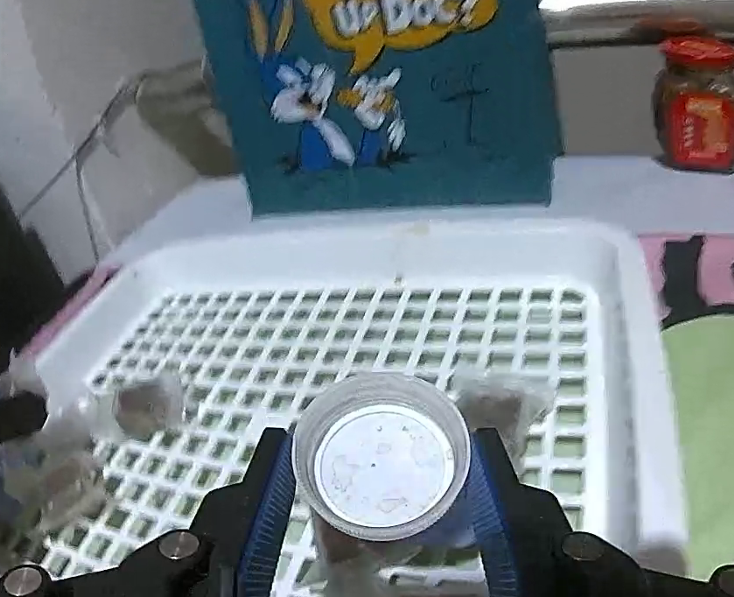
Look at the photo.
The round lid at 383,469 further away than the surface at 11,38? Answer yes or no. no
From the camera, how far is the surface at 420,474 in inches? 5
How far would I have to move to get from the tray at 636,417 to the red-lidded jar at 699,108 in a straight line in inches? 12
